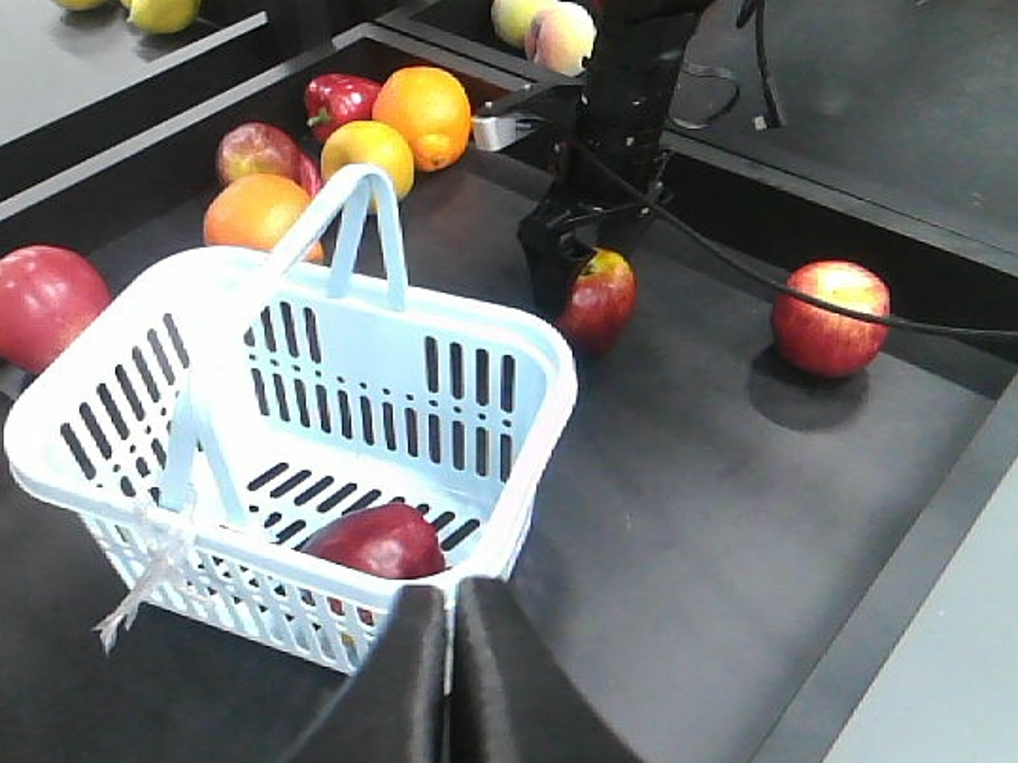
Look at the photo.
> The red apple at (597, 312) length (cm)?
7.5 cm or so.
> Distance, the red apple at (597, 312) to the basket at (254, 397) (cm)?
Approximately 24.9 cm.
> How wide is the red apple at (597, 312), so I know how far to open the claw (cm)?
That'd be about 4.7 cm.
